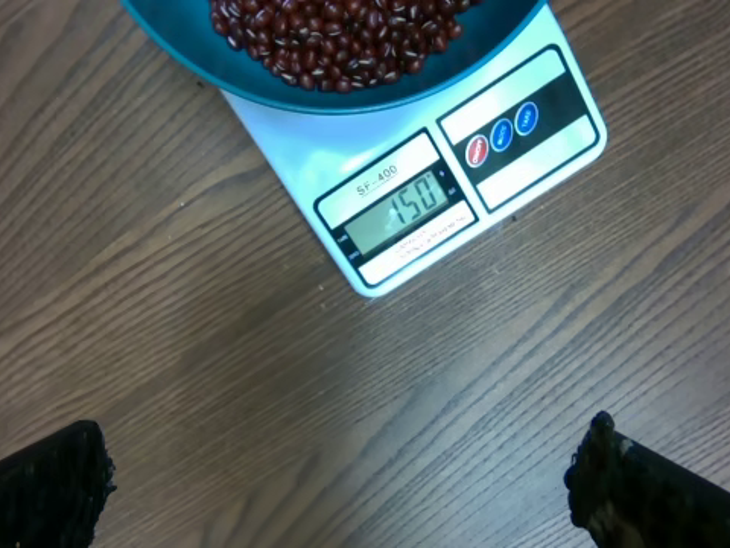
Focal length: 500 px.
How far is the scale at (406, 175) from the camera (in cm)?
24.1
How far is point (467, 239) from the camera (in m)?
0.260
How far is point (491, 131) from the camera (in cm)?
24.6
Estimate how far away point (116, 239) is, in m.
0.272
